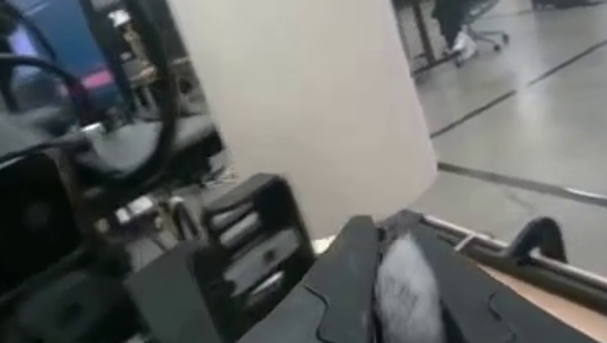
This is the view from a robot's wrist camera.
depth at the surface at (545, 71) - 380.4 centimetres
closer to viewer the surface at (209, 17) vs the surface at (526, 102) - the surface at (209, 17)
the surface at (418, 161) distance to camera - 41.1 centimetres
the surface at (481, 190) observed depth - 263.0 centimetres
